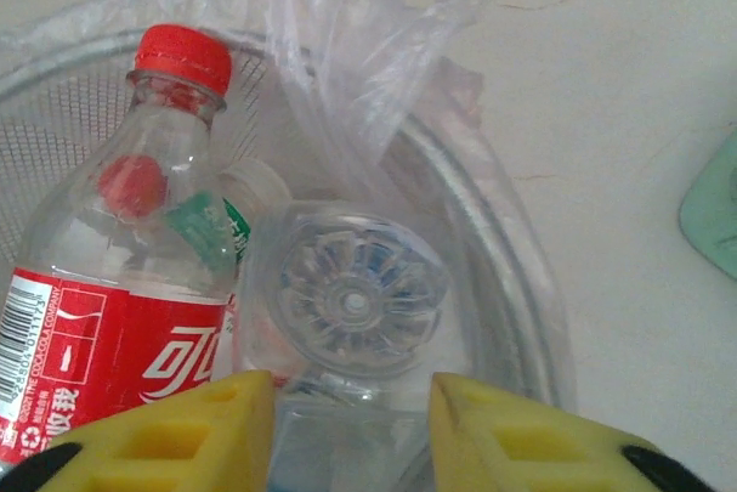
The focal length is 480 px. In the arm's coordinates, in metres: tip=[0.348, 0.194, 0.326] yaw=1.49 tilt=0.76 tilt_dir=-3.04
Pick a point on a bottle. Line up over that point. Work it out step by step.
Bottle: at (123, 281)
Where the gripper would land: (396, 376)
Offset right in the picture ≈ -0.067 m
Offset up in the picture ≈ 0.027 m
Picture right, in the arm's axes = (cos(yaw), sin(yaw)) = (cos(1.49), sin(1.49)) = (0.081, 0.997)
Picture up, in the arm's axes = (-sin(yaw), cos(yaw)) = (-0.997, 0.081)
Move = offset right × picture right + offset up × picture up = -0.067 × (0.081, 0.997) + 0.027 × (-0.997, 0.081) = (-0.032, -0.065) m
Target = tip + move = (0.348, 0.194) + (-0.032, -0.065) = (0.316, 0.129) m
Length of the move = √((-0.032)² + (-0.065)²) = 0.072 m
Lined up to begin with (within 0.02 m)? 0.072 ≥ 0.02, so no
